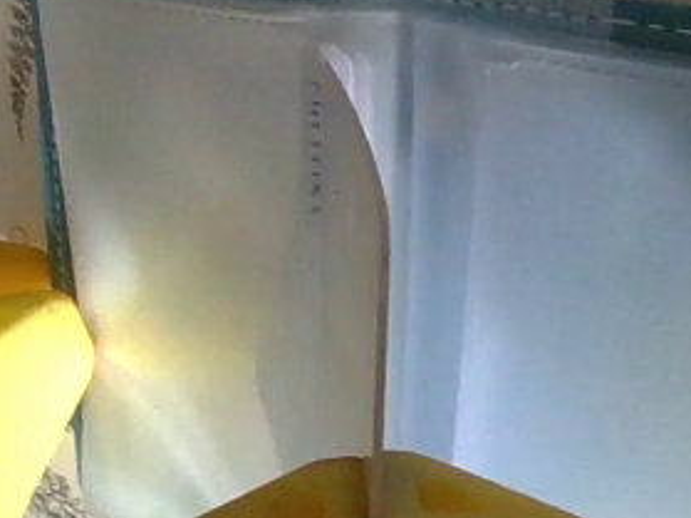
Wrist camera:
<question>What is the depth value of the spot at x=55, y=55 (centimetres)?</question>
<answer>Close to 15.1 cm.</answer>
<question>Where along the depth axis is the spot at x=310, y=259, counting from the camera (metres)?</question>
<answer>It's roughly 0.131 m from the lens.</answer>
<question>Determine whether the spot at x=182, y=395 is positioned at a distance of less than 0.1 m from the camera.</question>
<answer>no</answer>
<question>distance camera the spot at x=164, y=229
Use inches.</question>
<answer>Around 5.7 in.</answer>
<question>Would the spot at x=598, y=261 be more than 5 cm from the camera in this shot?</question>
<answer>yes</answer>
